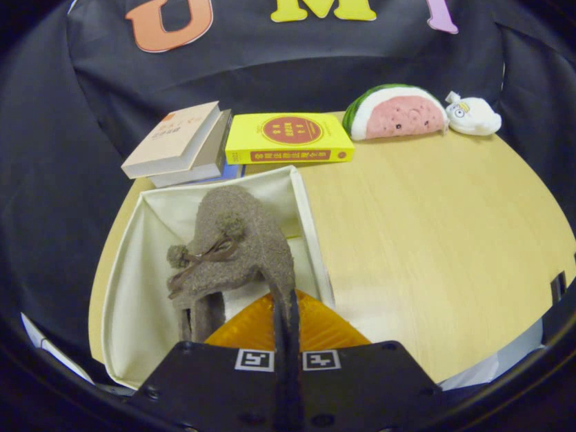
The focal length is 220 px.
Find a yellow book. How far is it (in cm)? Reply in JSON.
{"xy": [273, 137], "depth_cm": 45.8}
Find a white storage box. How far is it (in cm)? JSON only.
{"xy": [141, 326], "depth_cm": 14.5}
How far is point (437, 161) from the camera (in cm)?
44.5
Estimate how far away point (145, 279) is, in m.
0.188
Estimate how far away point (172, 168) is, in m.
0.387
